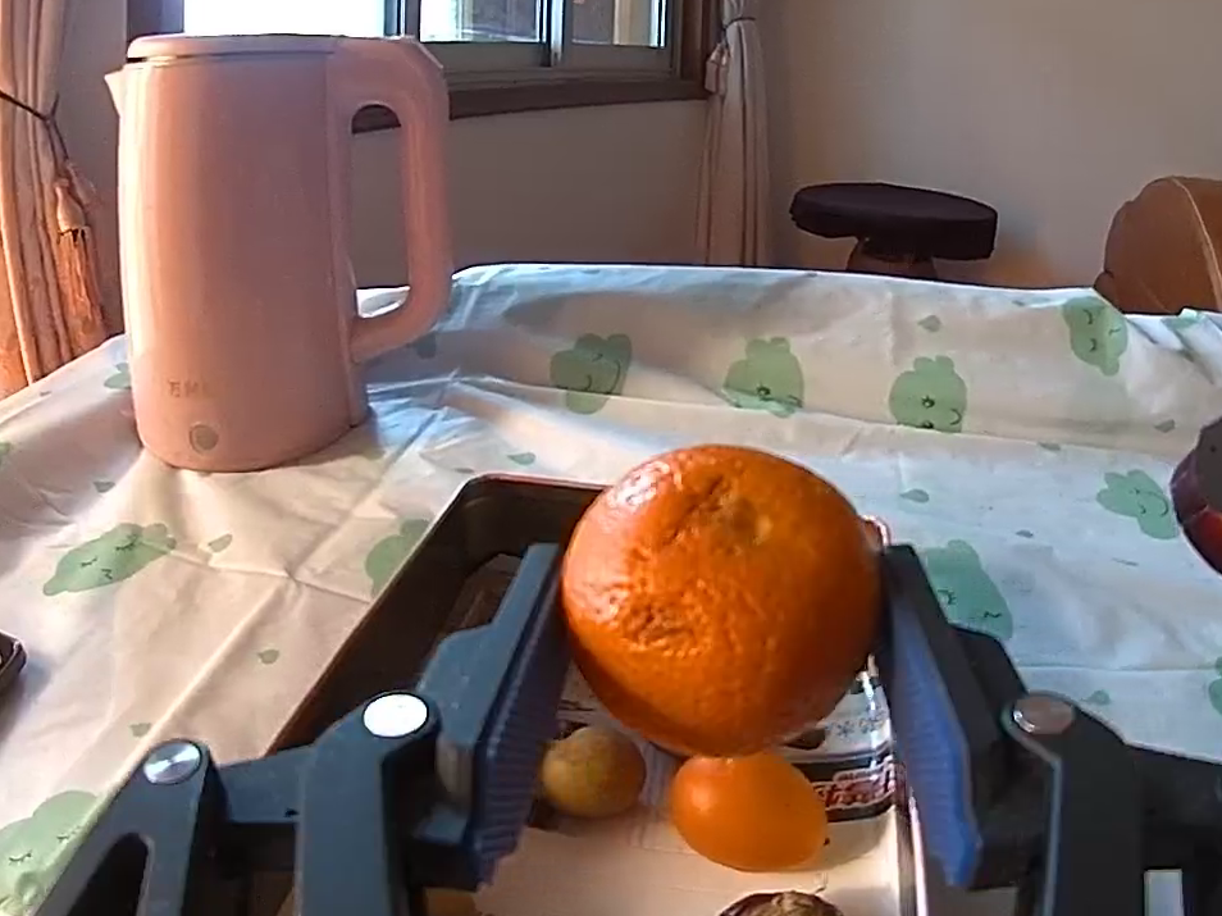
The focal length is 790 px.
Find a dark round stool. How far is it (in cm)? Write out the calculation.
Pixel: (894, 222)
Endpoints: (790, 218), (995, 242)
Apparent size = √((995 − 790)² + (242 − 218)²) = 206 px
Physical size ≈ 57.7 cm
Distance from the camera = focal length × physical size / apparent size = 790 × 57.7 / 206 = 221.3 cm
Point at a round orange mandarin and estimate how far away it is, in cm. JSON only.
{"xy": [721, 596], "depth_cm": 9.4}
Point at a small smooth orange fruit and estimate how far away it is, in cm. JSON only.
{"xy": [747, 811], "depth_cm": 16.5}
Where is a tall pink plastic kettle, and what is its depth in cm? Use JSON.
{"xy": [270, 247], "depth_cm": 32.7}
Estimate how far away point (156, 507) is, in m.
0.30
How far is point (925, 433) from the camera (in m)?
0.40
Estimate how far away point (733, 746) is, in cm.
9.5
